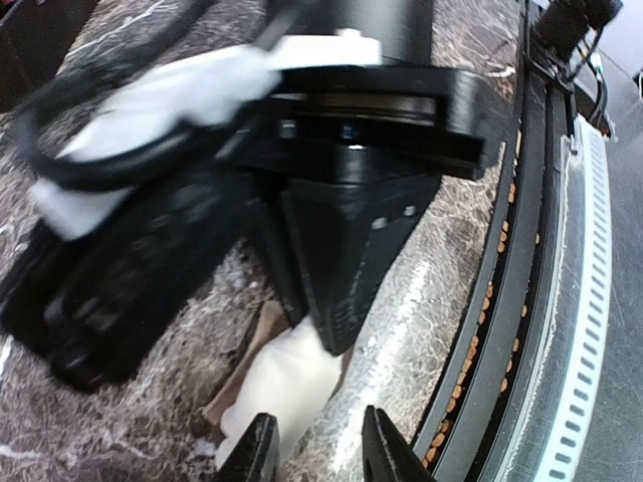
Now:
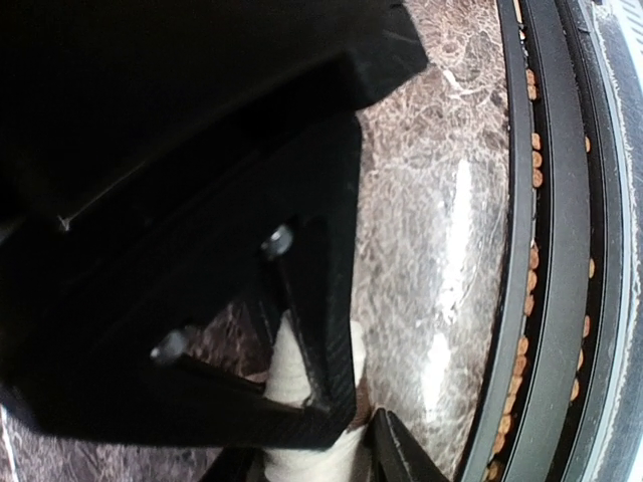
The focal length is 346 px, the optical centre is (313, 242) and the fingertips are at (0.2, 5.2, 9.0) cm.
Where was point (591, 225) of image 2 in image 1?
[528, 286]
